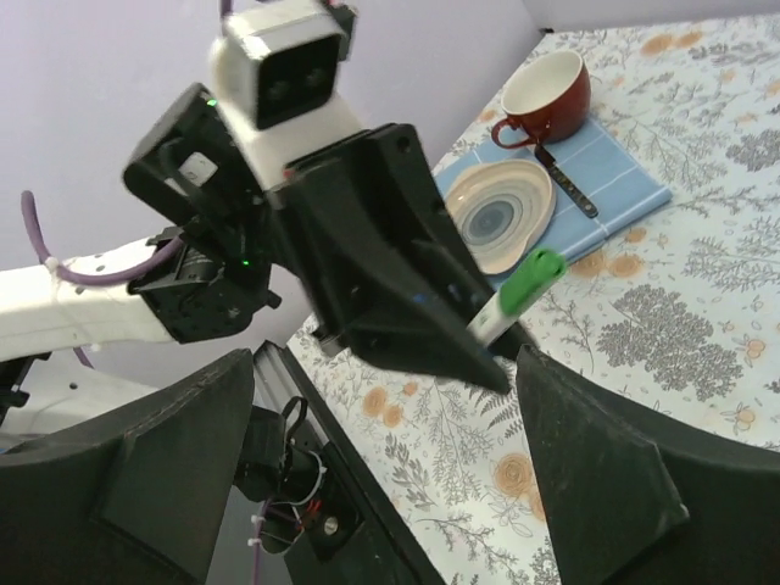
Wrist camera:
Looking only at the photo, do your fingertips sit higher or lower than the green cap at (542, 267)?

Lower

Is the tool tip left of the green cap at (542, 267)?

Yes

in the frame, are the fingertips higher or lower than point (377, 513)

Higher

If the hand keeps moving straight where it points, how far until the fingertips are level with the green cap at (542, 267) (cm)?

1.8 centimetres

